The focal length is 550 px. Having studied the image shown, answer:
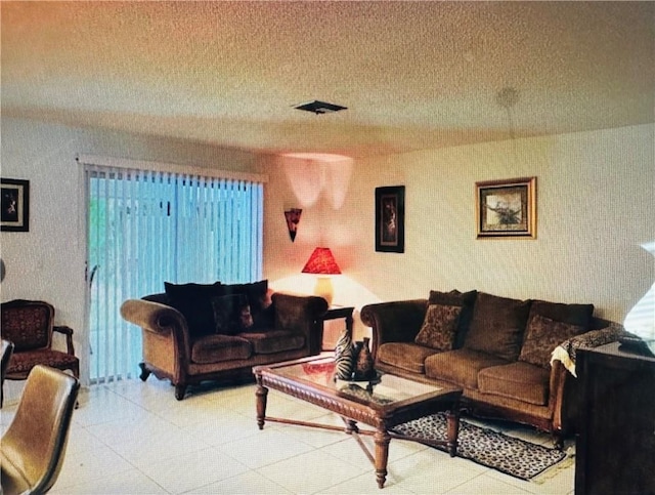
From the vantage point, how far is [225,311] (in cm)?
475

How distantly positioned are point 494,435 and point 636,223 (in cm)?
177

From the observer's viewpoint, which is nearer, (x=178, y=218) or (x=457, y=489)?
(x=457, y=489)

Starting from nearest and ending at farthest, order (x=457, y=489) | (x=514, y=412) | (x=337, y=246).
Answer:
(x=457, y=489) → (x=514, y=412) → (x=337, y=246)

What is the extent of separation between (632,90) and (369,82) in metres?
1.45

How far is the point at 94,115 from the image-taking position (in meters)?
3.91

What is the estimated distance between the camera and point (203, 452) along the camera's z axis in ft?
10.4

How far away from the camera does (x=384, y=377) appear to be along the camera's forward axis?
3482mm

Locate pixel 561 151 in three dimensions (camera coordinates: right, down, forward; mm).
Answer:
(1793, -738, 4203)

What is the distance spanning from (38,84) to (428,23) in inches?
87.5

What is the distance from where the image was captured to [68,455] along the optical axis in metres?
3.11

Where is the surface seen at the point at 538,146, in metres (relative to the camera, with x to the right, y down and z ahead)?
(1.67, -0.80, 4.34)

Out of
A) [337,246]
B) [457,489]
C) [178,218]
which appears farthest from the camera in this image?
[337,246]

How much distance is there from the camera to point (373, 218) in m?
5.60

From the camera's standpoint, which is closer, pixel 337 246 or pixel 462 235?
pixel 462 235

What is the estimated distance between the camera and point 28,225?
4145 millimetres

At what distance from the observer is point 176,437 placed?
342cm

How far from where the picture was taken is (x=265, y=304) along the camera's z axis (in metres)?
5.16

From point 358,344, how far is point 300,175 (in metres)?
2.88

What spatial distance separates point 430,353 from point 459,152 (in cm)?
183

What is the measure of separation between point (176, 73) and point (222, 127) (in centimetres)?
139

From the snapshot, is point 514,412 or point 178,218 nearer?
point 514,412

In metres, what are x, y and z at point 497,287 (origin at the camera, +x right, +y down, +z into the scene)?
(1.43, 0.34, 4.61)
